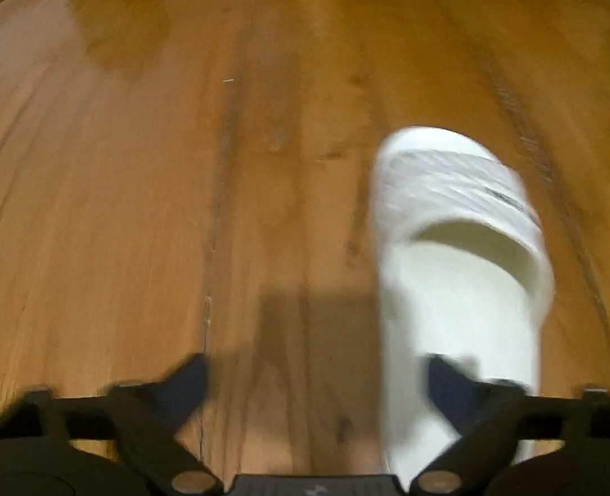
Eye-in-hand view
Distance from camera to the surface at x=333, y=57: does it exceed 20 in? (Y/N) N
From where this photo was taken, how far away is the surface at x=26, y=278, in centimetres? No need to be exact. about 31 cm
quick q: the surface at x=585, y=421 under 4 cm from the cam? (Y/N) N
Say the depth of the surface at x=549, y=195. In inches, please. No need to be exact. about 11 in
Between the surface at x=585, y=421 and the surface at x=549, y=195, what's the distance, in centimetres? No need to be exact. about 26 cm
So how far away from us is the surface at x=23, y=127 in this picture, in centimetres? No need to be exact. about 45 cm
